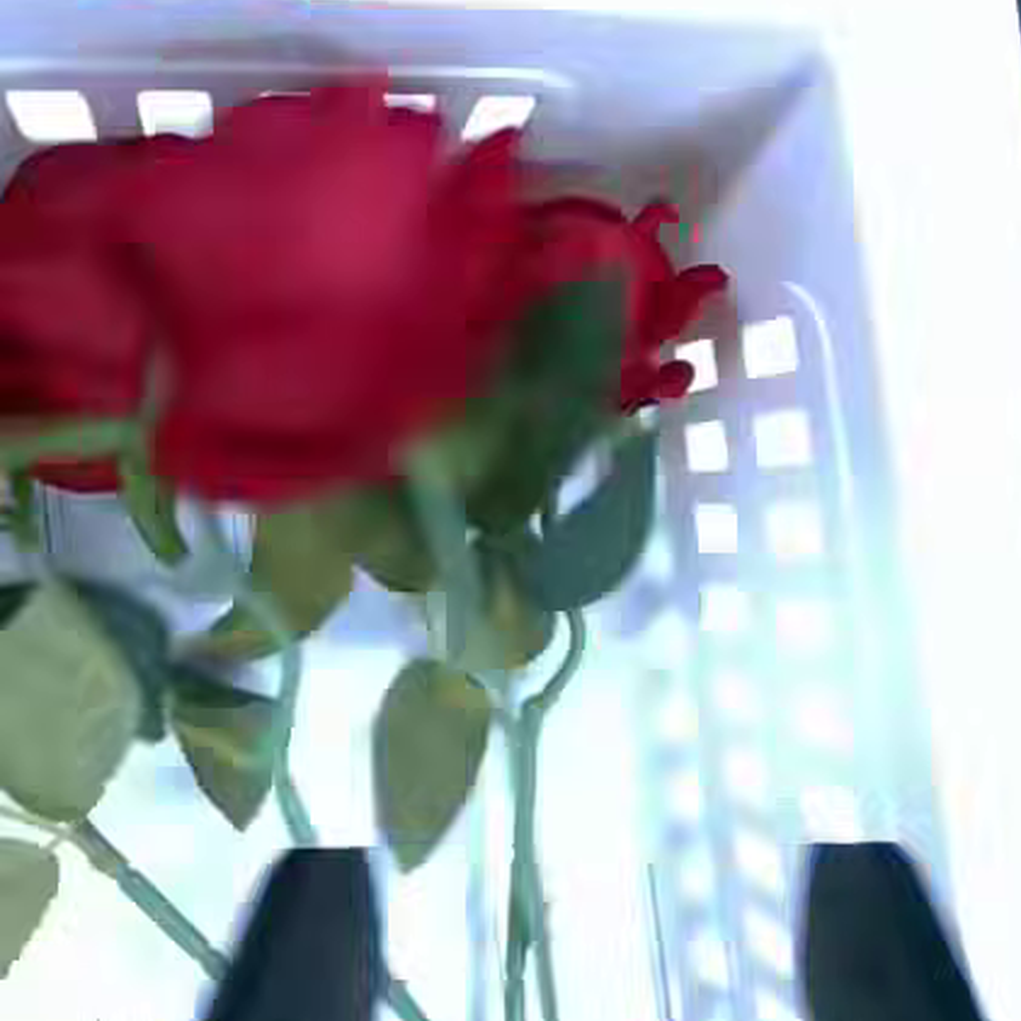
<question>I want to know how far the red flower near x=314, y=292 is from the camera. Tell me briefly.</question>
<answer>0.155 metres, roughly.</answer>
<question>How wide is the broad green leaf near x=430, y=740, for grasping purposes? Tell me briefly.</question>
<answer>Close to 0.030 metres.</answer>
<question>How long is the broad green leaf near x=430, y=740 from one end to the other? Tell me briefly.</question>
<answer>It comes to about 0.053 metres.</answer>
<question>How wide must the gripper open to fit around the red flower near x=314, y=292? Tell me briefly.</question>
<answer>Close to 0.061 metres.</answer>
